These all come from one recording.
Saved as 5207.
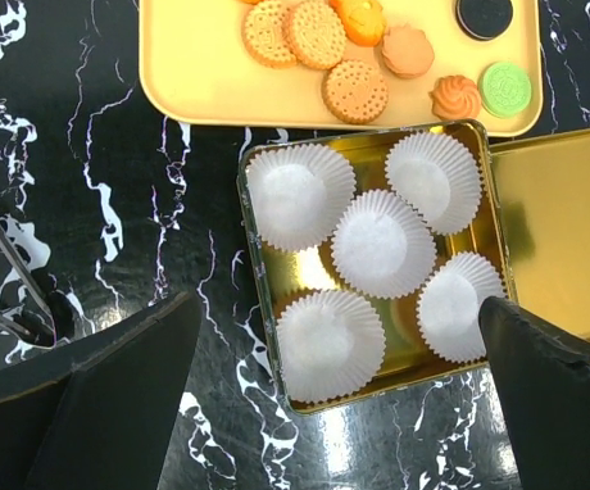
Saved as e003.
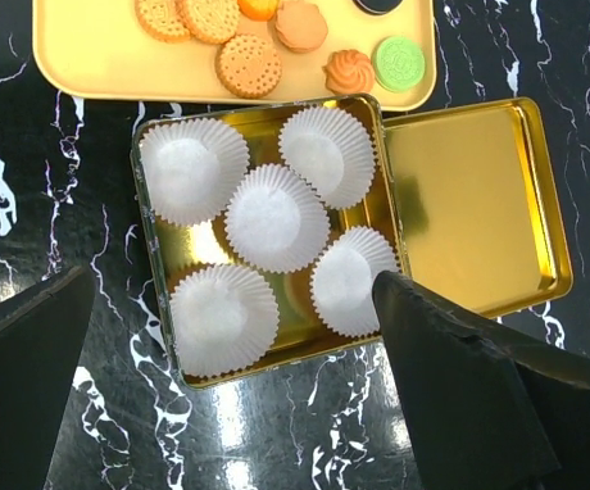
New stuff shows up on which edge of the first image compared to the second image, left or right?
left
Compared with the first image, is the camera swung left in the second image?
no
